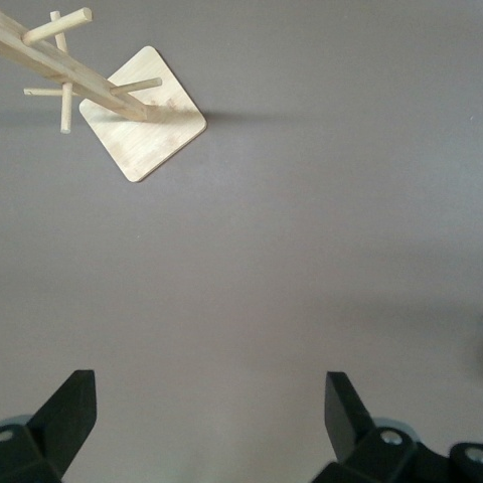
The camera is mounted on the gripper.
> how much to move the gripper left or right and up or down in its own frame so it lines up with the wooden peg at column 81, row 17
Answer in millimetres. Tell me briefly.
The gripper should go 107 millimetres left and 224 millimetres up.
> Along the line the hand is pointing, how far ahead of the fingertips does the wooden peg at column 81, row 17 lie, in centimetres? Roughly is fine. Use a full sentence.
The along-axis distance from the fingertips to the wooden peg at column 81, row 17 works out to 15 centimetres.
